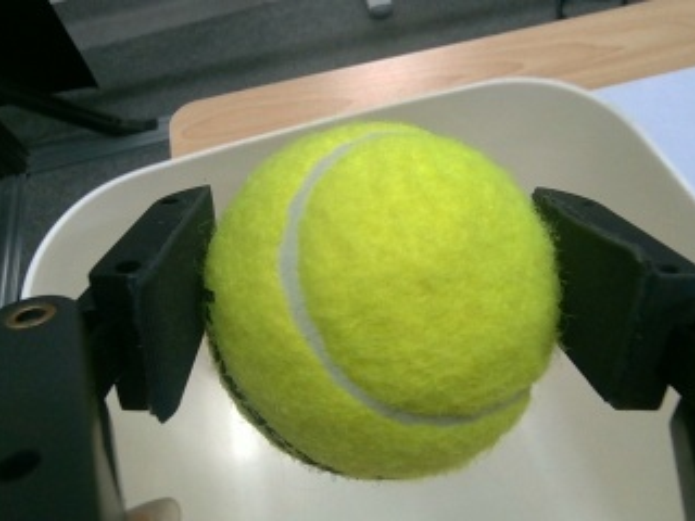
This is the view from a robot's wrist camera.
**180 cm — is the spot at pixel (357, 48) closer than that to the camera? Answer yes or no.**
yes

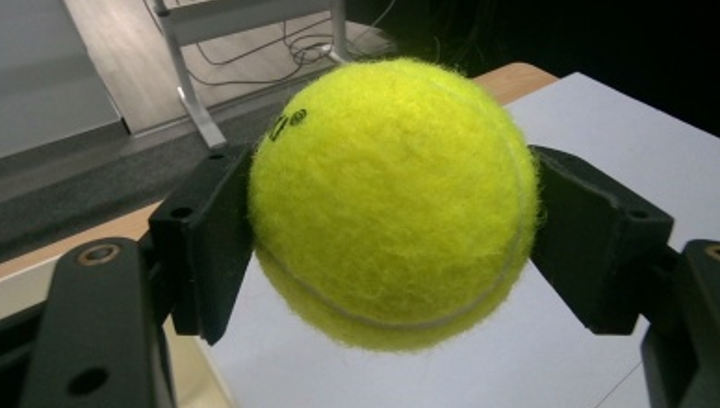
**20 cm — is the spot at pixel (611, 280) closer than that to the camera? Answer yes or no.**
yes

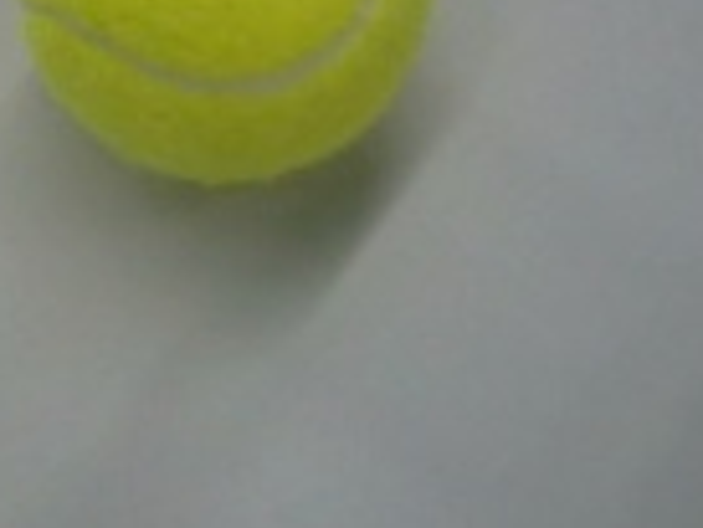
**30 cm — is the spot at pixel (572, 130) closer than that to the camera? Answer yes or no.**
yes

